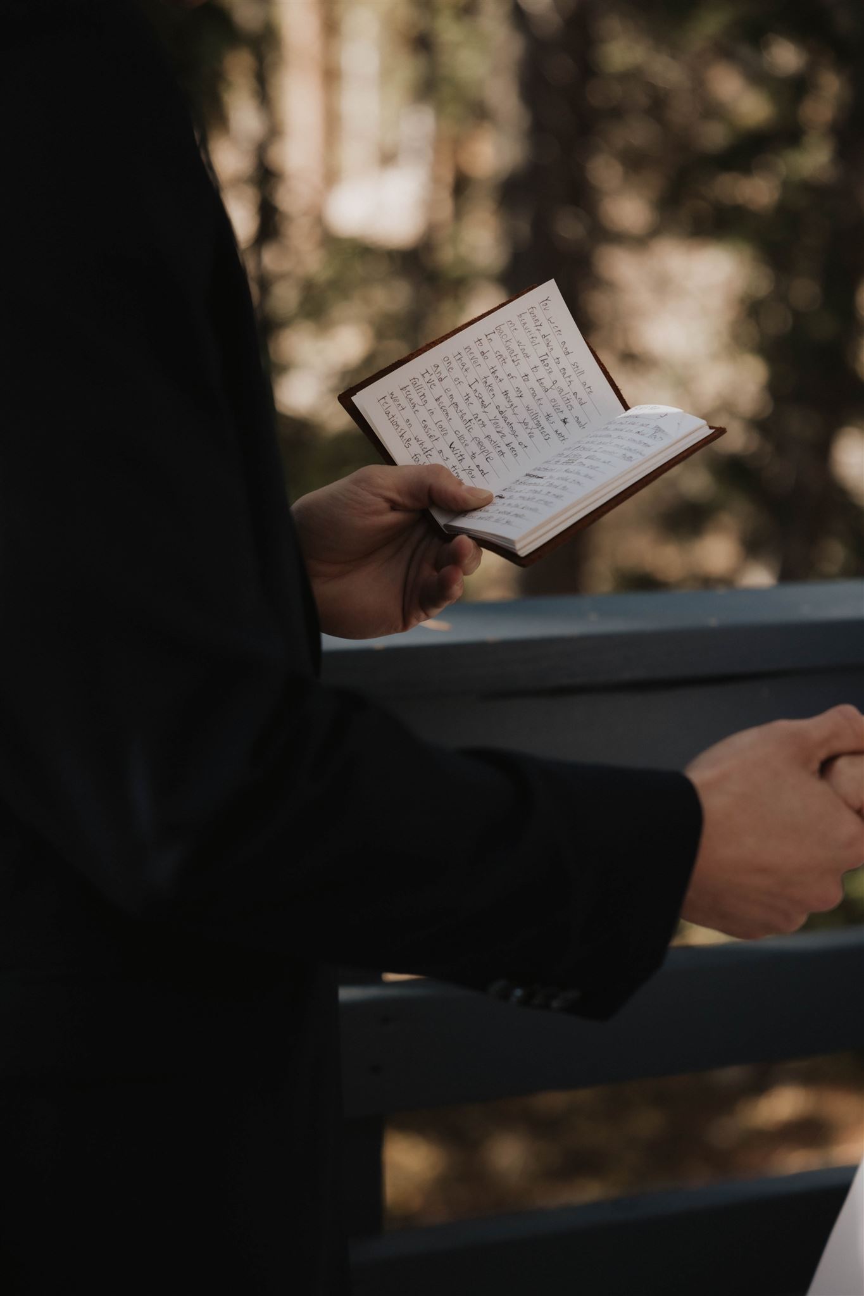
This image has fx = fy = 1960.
Input: Point x=95, y=1015 vs the open notebook: is the first one nearer the camera?
Output: Yep
Input: How far into the scene is the brown leather notebook cover, counting from the camera? I need it in cm. Leave out the unit.
Output: 94.6
Input: From this vantage point, how far off is point x=794, y=755? I need it in cm. Leave out the unit.
Output: 84.4
